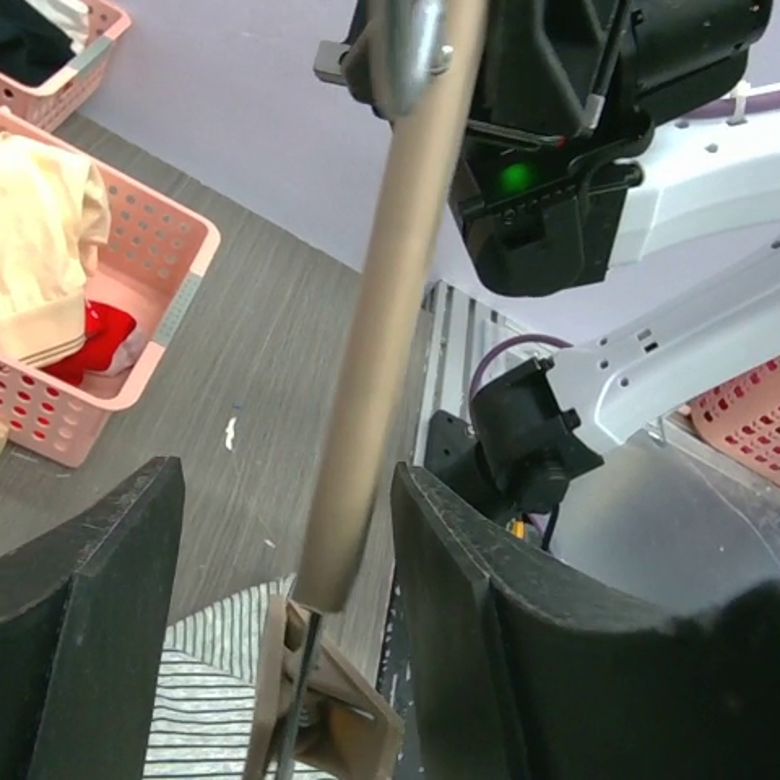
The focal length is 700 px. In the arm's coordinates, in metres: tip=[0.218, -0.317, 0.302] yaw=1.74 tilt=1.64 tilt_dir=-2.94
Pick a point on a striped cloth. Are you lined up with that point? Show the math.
Striped cloth: pixel (205, 686)
Spot straight below the gripper: (282, 478)
Offset right in the image ≈ 0.069 m (measured in the arm's xy plane; from this camera angle, the point appears left of the landing spot)
Offset up in the image ≈ 0.066 m (measured in the arm's xy plane; from this camera angle, the point appears below the landing spot)
Image right, in the arm's axes = (cos(yaw), sin(yaw)) = (cos(1.74), sin(1.74)) = (-0.168, 0.986)
Image up, in the arm's axes = (-sin(yaw), cos(yaw)) = (-0.986, -0.168)
Move = offset right × image right + offset up × image up = 0.069 × (-0.168, 0.986) + 0.066 × (-0.986, -0.168) = (-0.077, 0.057) m
Target = tip + move = (0.218, -0.317) + (-0.077, 0.057) = (0.141, -0.260) m
Distance to move = √((-0.077)² + 0.057²) = 0.096 m
Lined up (within 0.02 m)? 0.096 ≥ 0.02, so no
